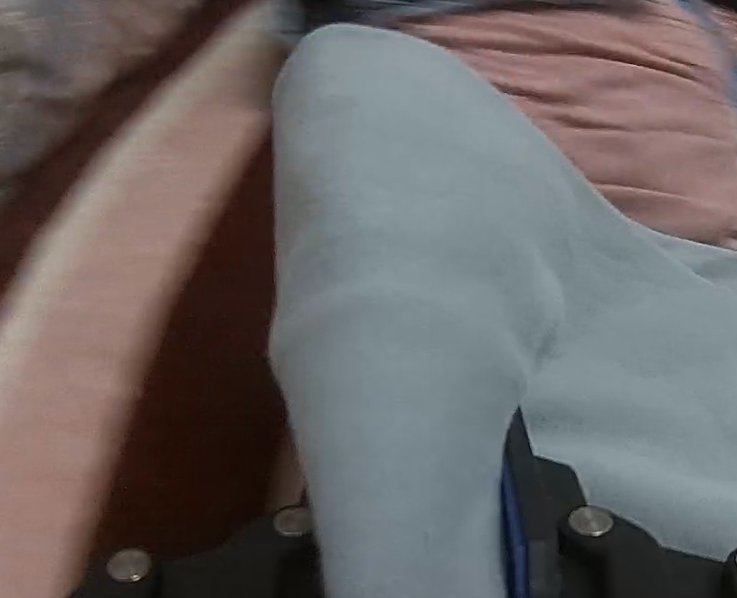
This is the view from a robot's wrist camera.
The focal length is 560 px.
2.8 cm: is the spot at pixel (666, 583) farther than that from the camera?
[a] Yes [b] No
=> [a] Yes
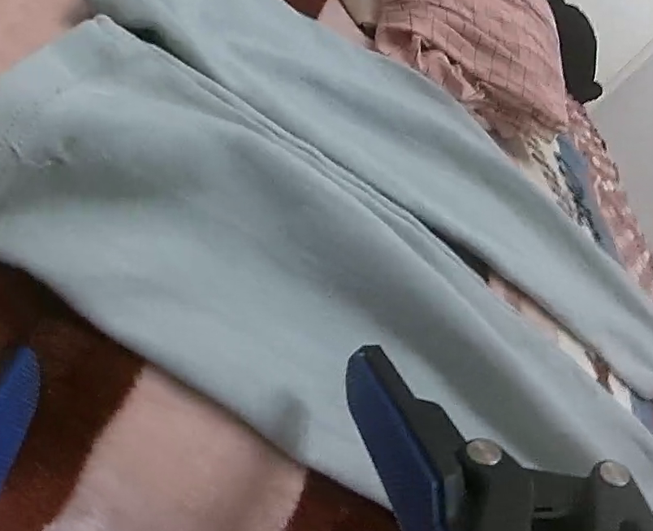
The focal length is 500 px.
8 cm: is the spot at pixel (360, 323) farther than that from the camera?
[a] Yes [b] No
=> [a] Yes
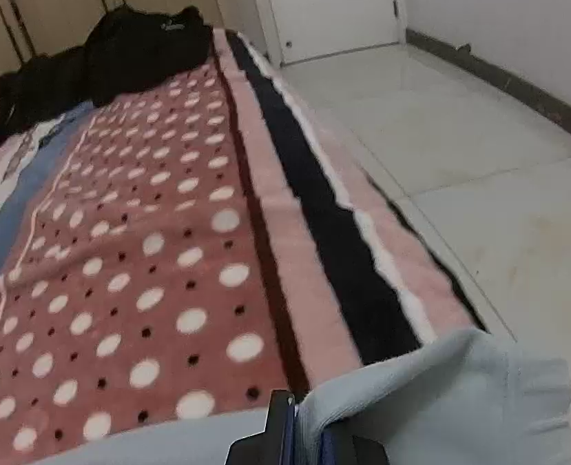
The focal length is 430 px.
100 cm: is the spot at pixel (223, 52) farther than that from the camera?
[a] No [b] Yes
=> [a] No
